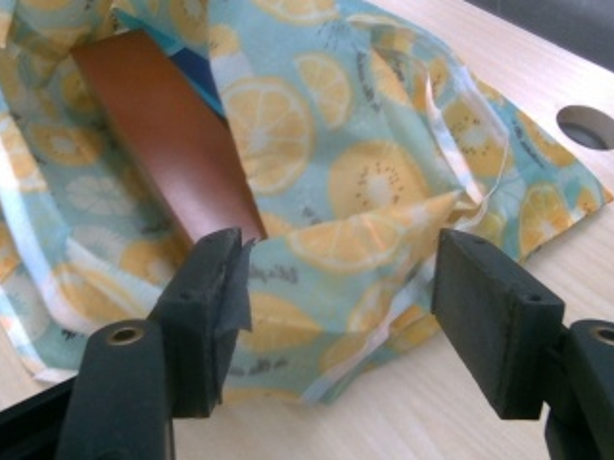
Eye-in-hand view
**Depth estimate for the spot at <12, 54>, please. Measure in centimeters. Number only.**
23.9

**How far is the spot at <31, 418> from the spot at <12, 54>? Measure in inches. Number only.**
10.2

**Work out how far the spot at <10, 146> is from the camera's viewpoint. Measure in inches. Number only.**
6.1

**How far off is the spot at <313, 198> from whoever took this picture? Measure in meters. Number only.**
0.186

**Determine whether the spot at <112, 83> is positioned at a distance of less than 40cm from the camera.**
Yes

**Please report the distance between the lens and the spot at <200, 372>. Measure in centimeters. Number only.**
7.0

